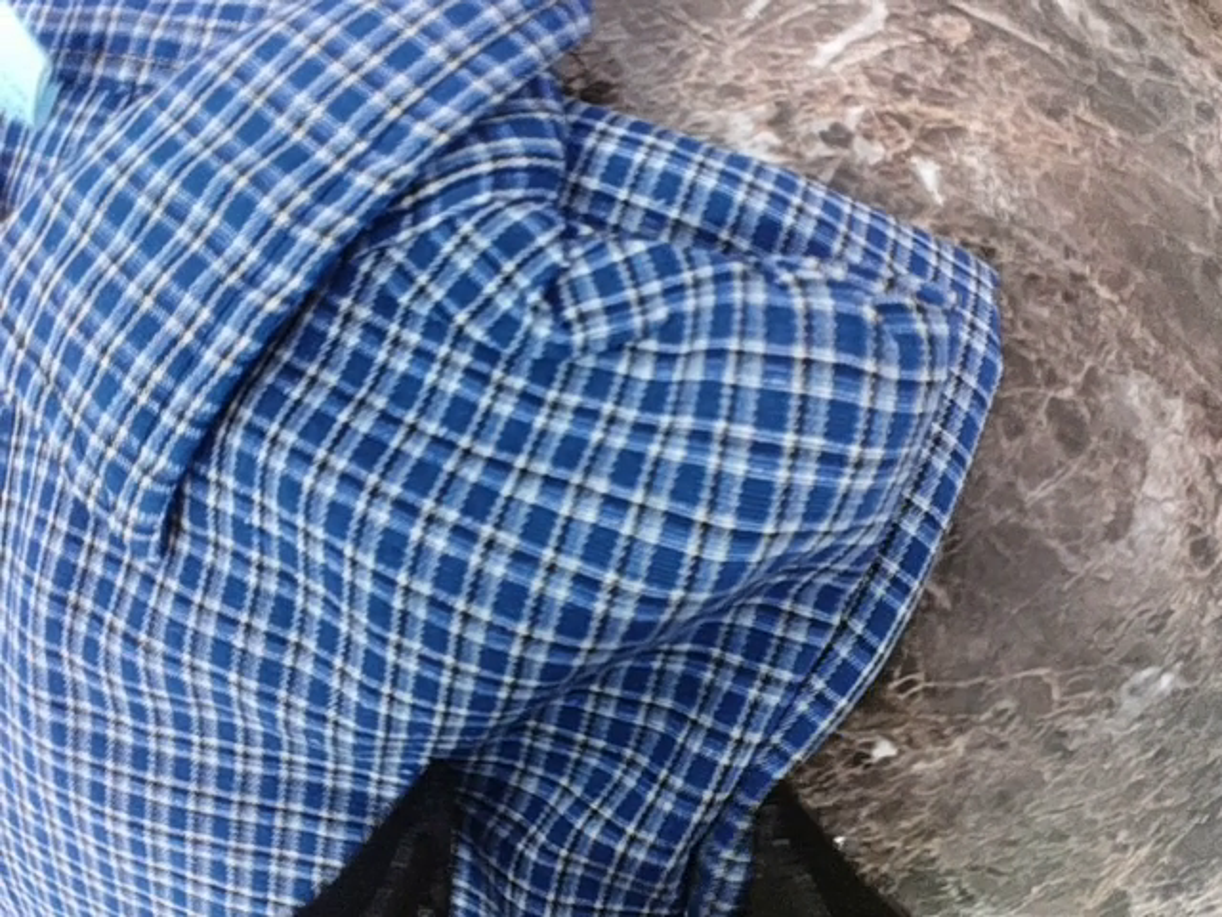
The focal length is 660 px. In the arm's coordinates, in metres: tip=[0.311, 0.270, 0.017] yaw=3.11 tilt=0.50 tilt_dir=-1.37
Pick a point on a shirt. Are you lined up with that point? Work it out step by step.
Shirt: pixel (468, 419)
Going straight down, the gripper lands at: (596, 791)
Offset right in the picture ≈ -0.011 m
Offset up in the picture ≈ 0.056 m
Picture right, in the arm's axes = (cos(yaw), sin(yaw)) = (cos(3.11), sin(3.11)) = (-1.000, 0.032)
Picture up, in the arm's axes = (-sin(yaw), cos(yaw)) = (-0.032, -1.000)
Move = offset right · picture right + offset up · picture up = -0.011 · (-1.000, 0.032) + 0.056 · (-0.032, -1.000) = (0.009, -0.056) m
Target = tip + move = (0.311, 0.270) + (0.009, -0.056) = (0.320, 0.214) m
Distance to move = √(0.009² + (-0.056)²) = 0.057 m
Lined up (within 0.02 m)? 0.057 ≥ 0.02, so no
